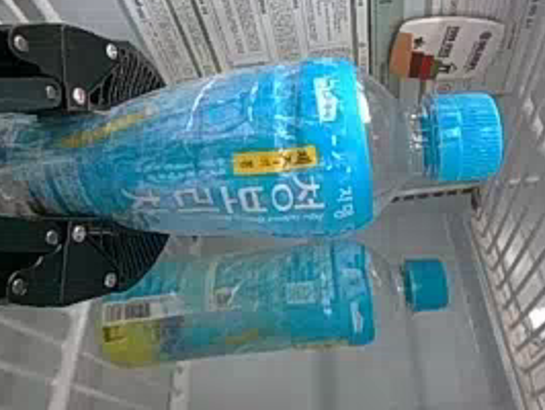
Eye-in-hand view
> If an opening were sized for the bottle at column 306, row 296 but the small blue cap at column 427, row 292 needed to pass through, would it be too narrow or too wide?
too wide
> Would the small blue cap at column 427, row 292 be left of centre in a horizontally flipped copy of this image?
yes
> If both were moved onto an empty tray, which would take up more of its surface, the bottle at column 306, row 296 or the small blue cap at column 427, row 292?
the bottle
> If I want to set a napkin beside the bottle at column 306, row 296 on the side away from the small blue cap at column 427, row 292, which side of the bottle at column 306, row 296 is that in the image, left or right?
left
